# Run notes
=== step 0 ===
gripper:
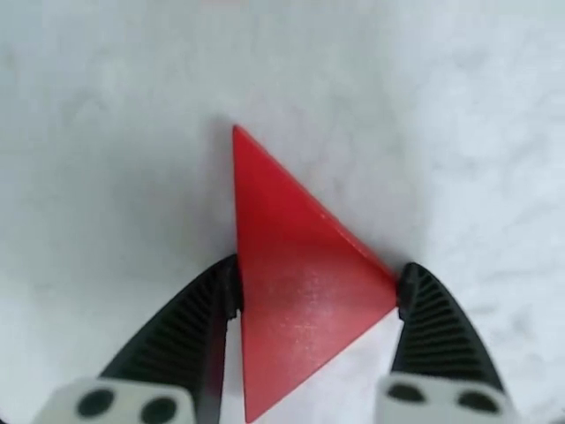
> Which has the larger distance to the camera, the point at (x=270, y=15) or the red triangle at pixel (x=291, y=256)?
The red triangle at pixel (x=291, y=256) sits farther back.
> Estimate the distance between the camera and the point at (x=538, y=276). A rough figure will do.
I'd say 0.13 m.
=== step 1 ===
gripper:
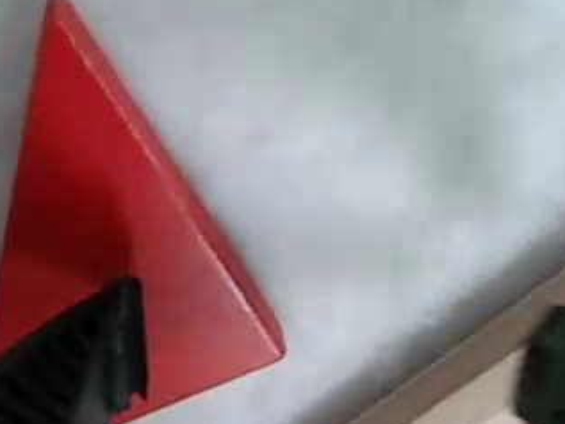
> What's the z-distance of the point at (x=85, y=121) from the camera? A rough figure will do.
Depth: 0.12 m.
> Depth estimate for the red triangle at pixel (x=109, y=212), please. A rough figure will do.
0.13 m.
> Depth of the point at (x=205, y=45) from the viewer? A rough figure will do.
0.12 m or so.
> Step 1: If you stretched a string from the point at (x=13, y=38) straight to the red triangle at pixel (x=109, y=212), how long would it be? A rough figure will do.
About 0.03 m apart.
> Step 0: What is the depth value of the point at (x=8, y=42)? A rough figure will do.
Depth: 0.10 m.
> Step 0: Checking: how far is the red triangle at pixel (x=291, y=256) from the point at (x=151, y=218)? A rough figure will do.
They're about 0.04 m apart.
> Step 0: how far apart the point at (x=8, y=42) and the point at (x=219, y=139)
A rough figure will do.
The distance is about 0.06 m.
